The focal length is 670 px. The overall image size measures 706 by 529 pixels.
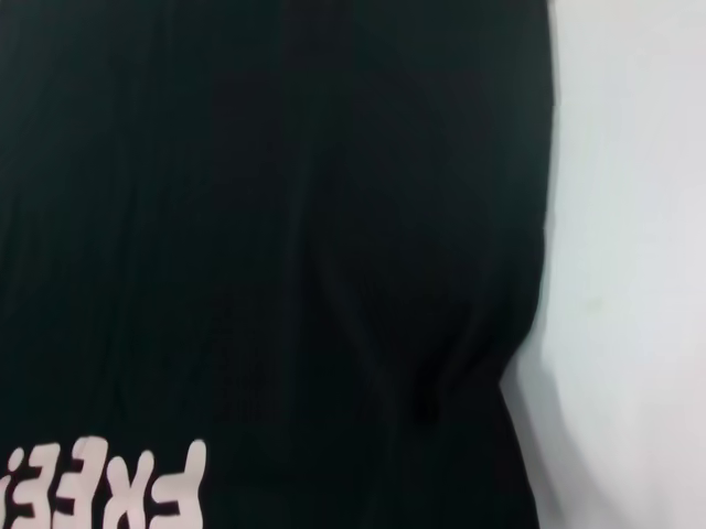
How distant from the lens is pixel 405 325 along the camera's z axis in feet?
0.928

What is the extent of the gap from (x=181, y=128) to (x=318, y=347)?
0.671 feet

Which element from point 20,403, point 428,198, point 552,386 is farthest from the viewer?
point 20,403

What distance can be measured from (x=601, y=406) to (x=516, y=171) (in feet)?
0.337

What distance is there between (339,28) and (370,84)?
0.053 meters

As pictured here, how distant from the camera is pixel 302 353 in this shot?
0.310m

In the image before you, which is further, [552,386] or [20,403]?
[20,403]

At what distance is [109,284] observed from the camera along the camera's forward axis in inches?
16.36

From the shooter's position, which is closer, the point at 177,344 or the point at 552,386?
the point at 552,386

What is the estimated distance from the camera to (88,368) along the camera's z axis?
0.398 meters

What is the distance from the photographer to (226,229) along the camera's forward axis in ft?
1.222

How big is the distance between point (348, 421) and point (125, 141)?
28.5 centimetres

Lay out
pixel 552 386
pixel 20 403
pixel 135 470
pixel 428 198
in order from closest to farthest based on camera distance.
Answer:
pixel 552 386 < pixel 428 198 < pixel 135 470 < pixel 20 403

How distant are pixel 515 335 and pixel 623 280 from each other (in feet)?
0.143

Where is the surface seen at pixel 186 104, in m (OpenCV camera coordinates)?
(-0.113, -0.106, 0.439)

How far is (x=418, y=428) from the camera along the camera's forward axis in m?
0.262

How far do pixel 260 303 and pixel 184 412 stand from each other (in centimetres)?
6.8

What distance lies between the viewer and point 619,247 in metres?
0.247

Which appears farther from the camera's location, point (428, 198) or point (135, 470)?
point (135, 470)

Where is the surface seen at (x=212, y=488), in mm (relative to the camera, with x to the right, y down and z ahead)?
(-68, 103, 313)

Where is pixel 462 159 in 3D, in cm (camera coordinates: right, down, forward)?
(4.6, -4.8, 29.9)

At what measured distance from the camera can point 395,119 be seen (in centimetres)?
33.1

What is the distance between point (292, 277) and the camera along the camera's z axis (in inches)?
13.01
